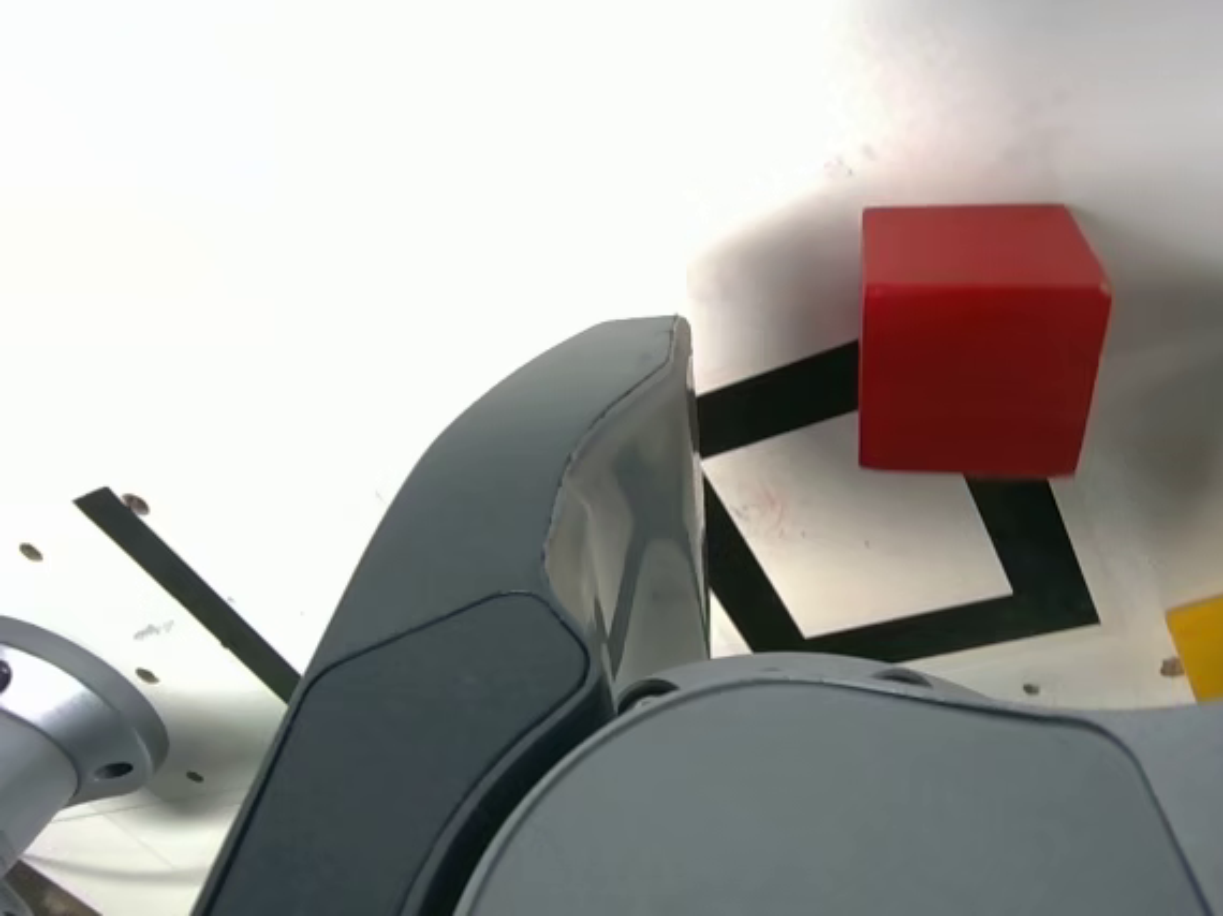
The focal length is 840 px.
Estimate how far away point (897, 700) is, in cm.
5.9
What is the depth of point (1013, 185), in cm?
16.7
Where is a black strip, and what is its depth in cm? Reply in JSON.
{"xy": [807, 391], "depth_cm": 20.2}
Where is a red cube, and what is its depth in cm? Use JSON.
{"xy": [983, 299], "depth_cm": 14.0}
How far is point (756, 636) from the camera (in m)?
0.252
